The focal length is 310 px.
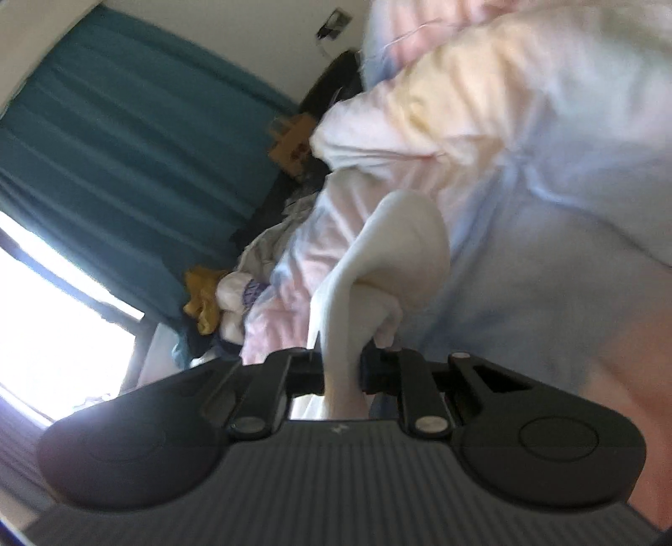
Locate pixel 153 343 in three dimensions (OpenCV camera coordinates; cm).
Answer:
(-98.3, 40.3, 138.1)

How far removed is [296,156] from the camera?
1396mm

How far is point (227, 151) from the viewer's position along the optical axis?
148.8 cm

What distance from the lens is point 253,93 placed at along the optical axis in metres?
1.561

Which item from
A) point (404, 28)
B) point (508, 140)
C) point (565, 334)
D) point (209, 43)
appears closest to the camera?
point (565, 334)

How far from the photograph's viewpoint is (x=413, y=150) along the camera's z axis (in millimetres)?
408

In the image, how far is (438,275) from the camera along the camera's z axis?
13.0 cm

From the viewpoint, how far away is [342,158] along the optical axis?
0.574 m

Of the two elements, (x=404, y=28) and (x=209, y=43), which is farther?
(x=209, y=43)

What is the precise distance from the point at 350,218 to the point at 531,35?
0.317 m

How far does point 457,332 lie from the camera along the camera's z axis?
23.4 cm

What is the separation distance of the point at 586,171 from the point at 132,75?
1.974 metres

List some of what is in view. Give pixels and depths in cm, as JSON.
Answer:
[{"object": "brown paper bag", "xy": [293, 147], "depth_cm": 136.6}]

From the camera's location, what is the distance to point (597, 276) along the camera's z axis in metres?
0.155

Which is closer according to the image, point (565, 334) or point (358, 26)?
point (565, 334)

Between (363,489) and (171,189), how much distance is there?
1611mm

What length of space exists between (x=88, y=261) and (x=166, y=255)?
16.04 inches

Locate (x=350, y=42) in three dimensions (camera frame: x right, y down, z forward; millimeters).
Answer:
(33, -1033, 1185)
